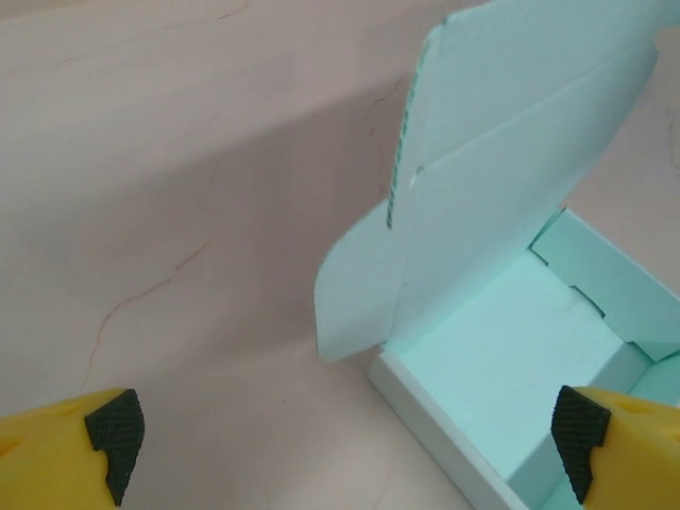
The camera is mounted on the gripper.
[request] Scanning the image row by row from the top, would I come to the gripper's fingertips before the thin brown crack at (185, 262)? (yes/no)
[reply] No
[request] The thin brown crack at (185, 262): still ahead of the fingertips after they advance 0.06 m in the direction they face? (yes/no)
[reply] Yes
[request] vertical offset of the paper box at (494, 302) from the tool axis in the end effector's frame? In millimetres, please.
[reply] Down by 65 mm
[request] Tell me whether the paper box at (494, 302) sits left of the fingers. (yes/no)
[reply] No
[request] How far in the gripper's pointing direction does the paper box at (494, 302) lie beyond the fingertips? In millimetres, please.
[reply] 149 mm
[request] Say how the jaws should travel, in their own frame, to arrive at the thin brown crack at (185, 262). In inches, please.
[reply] Left by 3.7 in, down by 1.5 in, forward by 5.9 in
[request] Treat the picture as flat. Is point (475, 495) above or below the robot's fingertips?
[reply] Below
